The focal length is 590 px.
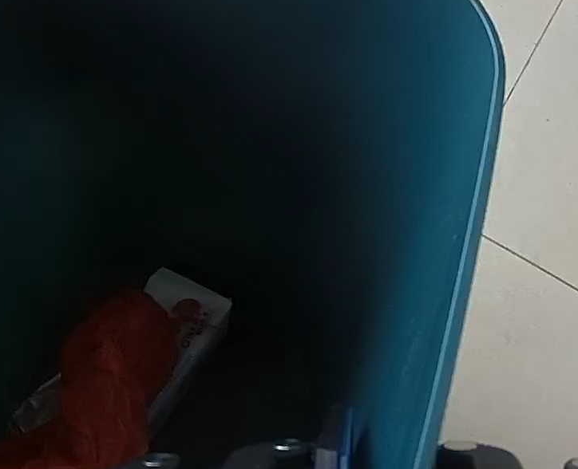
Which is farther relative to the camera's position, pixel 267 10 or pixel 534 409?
pixel 534 409

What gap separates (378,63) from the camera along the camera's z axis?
0.163 m

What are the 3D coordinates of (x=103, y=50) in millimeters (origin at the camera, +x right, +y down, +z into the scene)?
(-75, -72, 218)

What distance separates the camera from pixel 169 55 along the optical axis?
0.685 ft

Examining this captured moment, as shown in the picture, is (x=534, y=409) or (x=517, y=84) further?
(x=517, y=84)

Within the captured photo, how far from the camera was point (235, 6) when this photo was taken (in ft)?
0.582

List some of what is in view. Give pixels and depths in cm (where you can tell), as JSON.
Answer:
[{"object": "orange plastic bag", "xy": [84, 398]}, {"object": "white wrapper", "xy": [196, 326], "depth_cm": 31.8}]

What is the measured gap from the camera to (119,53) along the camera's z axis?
21.6cm

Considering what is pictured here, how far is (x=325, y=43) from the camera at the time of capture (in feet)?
0.567

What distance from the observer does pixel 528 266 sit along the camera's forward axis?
0.426m

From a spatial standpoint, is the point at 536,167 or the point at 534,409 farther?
the point at 536,167

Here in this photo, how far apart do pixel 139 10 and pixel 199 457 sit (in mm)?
230

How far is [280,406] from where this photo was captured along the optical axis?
32.4 cm

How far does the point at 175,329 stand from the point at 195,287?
28mm

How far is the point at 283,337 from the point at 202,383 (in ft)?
0.181

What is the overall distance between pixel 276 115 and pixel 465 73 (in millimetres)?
90

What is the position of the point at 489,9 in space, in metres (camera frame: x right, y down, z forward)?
(0.209, -0.249, 0.585)

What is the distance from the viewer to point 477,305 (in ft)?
1.336
